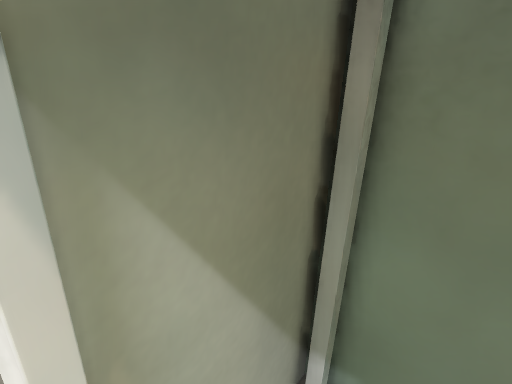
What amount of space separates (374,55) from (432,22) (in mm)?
75

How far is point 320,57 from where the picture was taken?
51.4 cm

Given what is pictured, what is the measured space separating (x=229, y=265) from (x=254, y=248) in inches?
1.96

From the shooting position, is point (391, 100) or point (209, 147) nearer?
point (209, 147)

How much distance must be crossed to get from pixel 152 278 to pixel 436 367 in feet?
1.754

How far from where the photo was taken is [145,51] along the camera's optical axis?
293 millimetres

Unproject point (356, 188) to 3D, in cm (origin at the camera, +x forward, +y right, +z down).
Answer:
(60.4, 13.9, -0.5)

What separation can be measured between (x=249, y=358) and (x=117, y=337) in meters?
0.301

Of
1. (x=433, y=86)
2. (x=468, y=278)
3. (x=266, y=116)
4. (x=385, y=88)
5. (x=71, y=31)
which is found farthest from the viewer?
(x=468, y=278)

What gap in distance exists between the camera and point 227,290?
49.8 cm

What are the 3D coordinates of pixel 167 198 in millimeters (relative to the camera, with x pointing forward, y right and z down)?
(359, -73, 5)

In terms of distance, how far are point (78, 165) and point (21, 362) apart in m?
0.118

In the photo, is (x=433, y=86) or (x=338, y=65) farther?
(x=338, y=65)

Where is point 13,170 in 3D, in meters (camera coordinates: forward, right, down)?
(0.182, -0.101, -0.009)

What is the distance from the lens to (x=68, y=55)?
9.74 inches

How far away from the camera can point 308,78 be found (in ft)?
1.655

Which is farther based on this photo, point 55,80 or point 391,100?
point 391,100

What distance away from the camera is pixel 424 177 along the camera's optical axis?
0.580m

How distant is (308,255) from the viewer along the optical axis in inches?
27.25

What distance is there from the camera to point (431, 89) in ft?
1.741

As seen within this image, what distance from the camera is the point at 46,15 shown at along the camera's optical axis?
230 millimetres

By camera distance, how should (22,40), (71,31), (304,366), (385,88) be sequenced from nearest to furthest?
(22,40), (71,31), (385,88), (304,366)

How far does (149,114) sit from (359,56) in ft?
0.991
